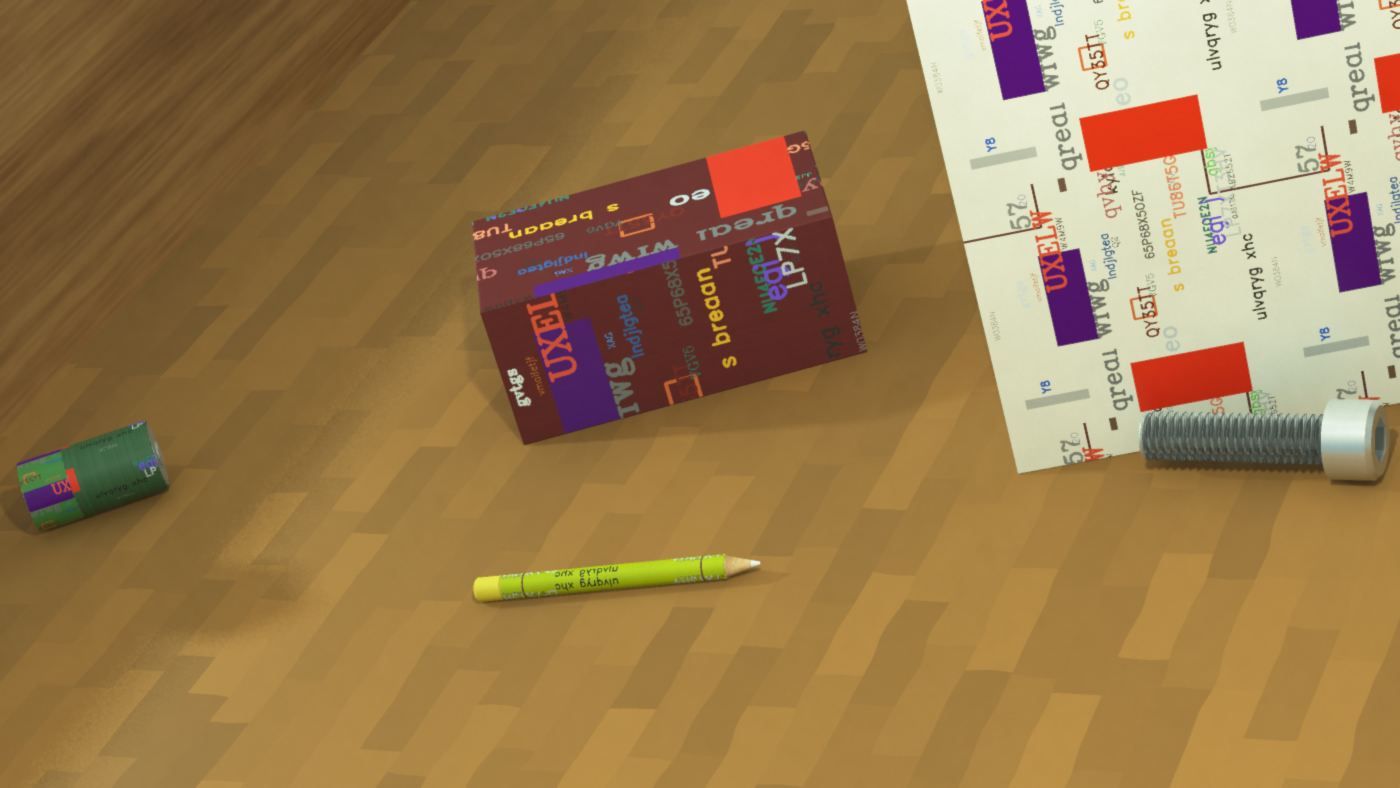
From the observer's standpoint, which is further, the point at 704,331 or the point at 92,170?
the point at 92,170

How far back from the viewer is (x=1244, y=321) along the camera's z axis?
4.030ft

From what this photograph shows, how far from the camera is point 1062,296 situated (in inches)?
48.26

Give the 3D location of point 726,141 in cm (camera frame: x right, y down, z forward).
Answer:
(1.3, -12.8, 159.0)

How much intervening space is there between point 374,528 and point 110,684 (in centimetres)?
13.2

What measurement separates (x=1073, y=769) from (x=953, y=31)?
0.276 metres

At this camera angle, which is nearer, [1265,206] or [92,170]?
[1265,206]

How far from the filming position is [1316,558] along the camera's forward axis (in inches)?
46.24

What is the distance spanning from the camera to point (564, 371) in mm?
1369

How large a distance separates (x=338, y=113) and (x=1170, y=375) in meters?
0.644

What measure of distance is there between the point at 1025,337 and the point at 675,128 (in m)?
0.421

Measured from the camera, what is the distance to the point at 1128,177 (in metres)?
1.197

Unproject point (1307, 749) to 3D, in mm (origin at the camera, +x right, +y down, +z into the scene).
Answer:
(209, 122, 1084)

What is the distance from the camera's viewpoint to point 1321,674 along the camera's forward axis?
1.116 meters

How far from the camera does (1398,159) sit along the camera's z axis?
1.189 meters

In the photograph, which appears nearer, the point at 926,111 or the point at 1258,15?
the point at 1258,15

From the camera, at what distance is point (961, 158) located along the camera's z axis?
3.923ft
